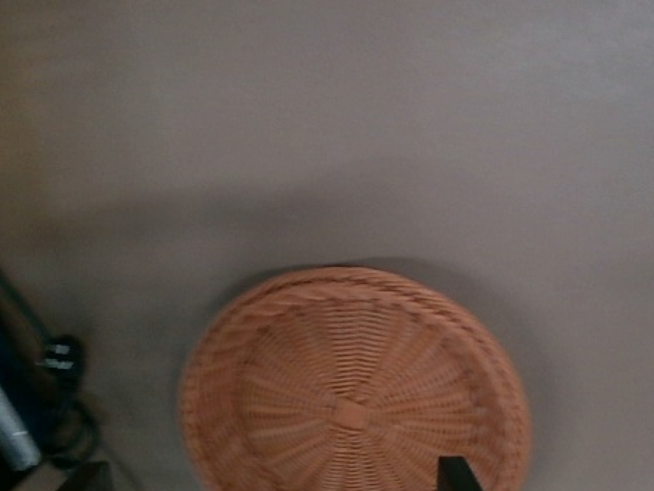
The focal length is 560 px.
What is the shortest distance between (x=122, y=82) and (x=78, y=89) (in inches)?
1.60

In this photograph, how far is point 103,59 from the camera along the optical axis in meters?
0.469

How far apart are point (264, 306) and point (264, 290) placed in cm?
1.9

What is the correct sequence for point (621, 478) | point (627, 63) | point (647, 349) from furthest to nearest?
point (621, 478) > point (647, 349) > point (627, 63)

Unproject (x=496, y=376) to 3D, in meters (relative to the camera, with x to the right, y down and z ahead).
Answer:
(0.130, 0.101, 0.416)

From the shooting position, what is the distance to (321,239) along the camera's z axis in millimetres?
473

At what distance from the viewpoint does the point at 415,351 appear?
46.4 centimetres

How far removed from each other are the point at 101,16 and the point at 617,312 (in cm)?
48.1

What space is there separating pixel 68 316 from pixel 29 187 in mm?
124

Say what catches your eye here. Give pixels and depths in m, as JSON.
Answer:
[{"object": "basket", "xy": [354, 417], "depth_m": 0.491}]

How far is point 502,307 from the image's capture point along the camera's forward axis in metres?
0.460

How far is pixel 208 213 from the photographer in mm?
485

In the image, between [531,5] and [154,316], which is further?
[154,316]

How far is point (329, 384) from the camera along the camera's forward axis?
19.22 inches

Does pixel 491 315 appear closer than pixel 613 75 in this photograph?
No

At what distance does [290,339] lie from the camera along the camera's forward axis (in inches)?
19.11

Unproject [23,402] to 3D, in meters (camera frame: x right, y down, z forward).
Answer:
(-0.290, 0.151, 0.531)

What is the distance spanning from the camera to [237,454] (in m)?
0.513
